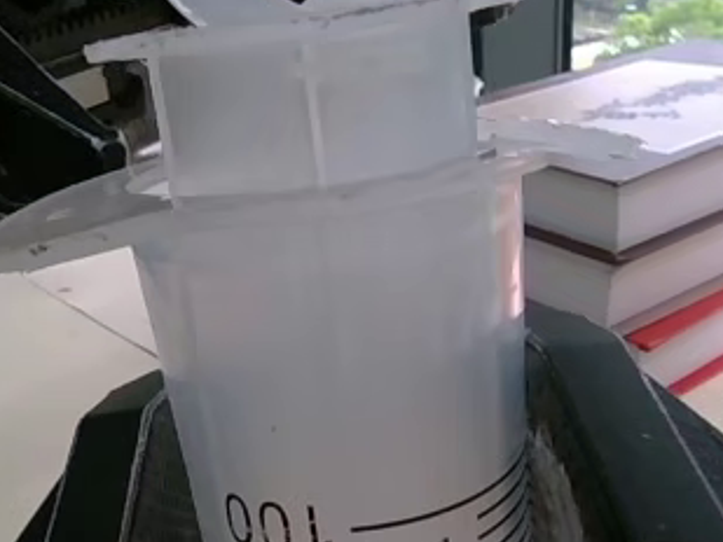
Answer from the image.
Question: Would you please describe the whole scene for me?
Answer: A large translucent plastic syringe with black markings fills the middle of the view, with dark gripper parts on either side of it. To the right is a pile of thick books, some with red covers, and a pale surface shows on the left. Some greenery is visible through a window in the top right corner.

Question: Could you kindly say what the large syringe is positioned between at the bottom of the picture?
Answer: Two dark gripper fingers

Question: What depth would a depth sensor at the camera report for the syringe at (340, 484) in inches? Return JSON.
Answer: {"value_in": 3}

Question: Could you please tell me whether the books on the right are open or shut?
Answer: They are shut.

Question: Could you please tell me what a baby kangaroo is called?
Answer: A joey

